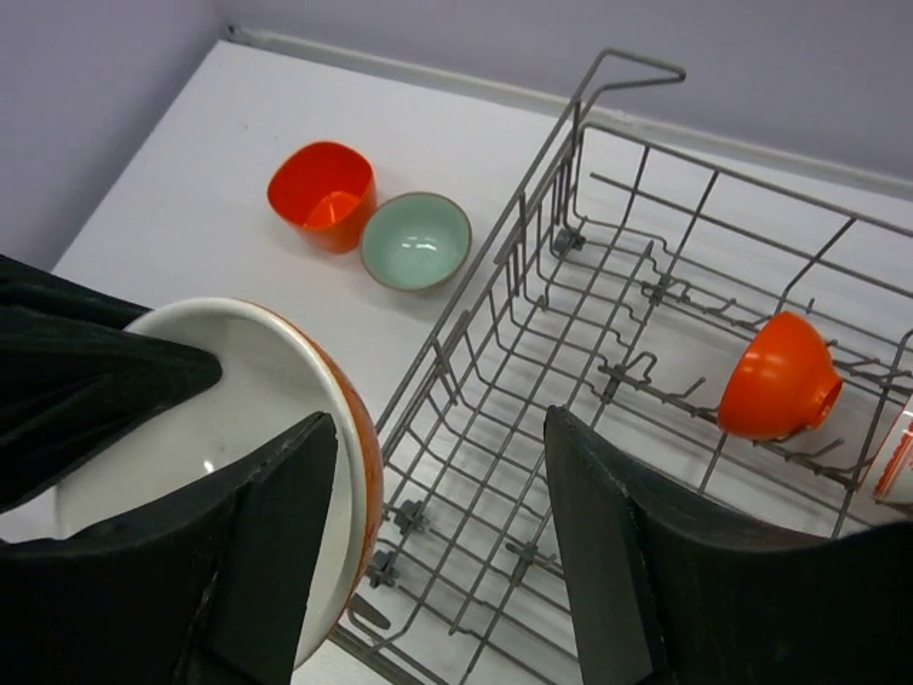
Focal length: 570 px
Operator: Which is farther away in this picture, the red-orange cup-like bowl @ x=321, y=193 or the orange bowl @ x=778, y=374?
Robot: red-orange cup-like bowl
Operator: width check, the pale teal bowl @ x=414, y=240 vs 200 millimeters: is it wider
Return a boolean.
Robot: False
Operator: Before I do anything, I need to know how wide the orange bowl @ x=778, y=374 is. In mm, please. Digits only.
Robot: 82
